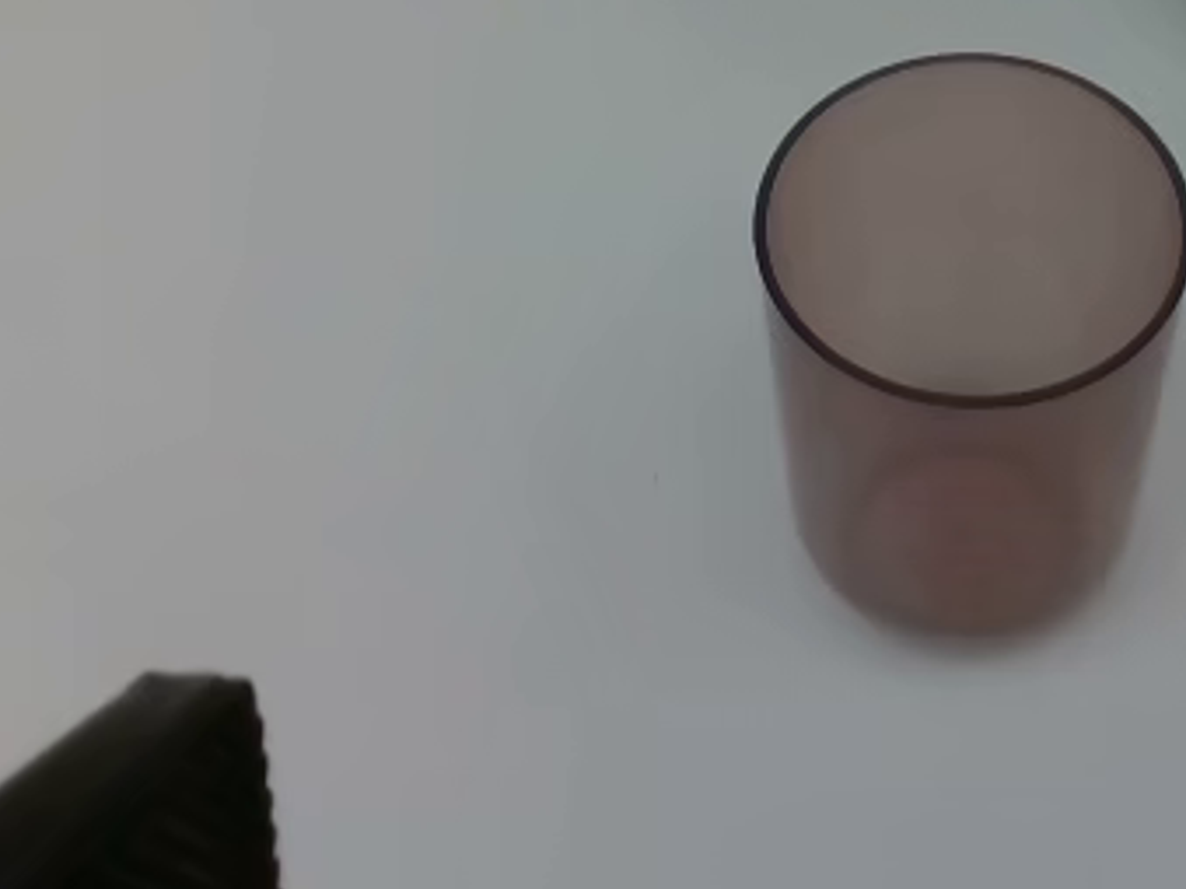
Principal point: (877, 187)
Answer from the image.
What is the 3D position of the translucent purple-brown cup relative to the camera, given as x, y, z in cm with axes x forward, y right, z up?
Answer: (38.0, 1.7, -0.5)
